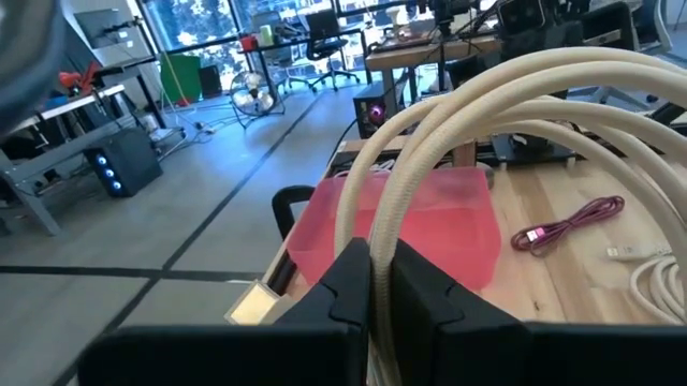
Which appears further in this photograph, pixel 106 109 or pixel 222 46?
pixel 222 46

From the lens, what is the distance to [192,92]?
486.2 cm

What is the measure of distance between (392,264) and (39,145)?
13.012ft

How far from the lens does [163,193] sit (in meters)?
3.04

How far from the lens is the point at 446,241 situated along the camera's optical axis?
48.7cm

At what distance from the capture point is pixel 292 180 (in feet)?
8.96

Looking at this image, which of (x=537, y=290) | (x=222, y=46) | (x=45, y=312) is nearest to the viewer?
(x=537, y=290)

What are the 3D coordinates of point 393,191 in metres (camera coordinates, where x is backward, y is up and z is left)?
(-0.092, 0.001, -0.013)

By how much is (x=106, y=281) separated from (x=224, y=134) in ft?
7.86

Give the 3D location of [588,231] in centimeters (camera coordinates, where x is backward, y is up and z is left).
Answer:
(-45.1, -4.5, -31.8)

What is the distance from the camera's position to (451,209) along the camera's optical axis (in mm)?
546

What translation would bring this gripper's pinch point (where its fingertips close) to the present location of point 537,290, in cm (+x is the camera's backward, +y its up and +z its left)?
(-28.0, -8.7, -20.6)

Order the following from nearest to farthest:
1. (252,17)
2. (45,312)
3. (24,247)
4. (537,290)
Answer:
(537,290) → (45,312) → (24,247) → (252,17)

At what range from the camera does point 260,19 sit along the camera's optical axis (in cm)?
416.5

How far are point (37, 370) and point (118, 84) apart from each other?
2.86m

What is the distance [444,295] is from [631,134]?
9.8cm

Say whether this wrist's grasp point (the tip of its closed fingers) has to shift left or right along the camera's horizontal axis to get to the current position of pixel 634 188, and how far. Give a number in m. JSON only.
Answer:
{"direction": "right", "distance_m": 0.099}

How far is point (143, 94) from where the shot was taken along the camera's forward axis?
4074 millimetres

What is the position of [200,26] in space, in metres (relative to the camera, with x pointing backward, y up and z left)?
(-4.623, 2.285, 1.952)

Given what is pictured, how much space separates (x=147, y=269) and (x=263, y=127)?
232.6 centimetres

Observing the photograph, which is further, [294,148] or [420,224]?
[294,148]

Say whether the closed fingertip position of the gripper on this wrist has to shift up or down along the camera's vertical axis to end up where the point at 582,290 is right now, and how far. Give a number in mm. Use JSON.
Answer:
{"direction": "down", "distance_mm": 84}

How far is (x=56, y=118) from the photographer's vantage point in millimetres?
3064

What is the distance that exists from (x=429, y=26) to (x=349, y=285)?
2.35 metres

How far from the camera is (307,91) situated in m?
5.01

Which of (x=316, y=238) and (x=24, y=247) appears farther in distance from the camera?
(x=24, y=247)

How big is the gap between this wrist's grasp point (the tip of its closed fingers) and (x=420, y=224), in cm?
43.6
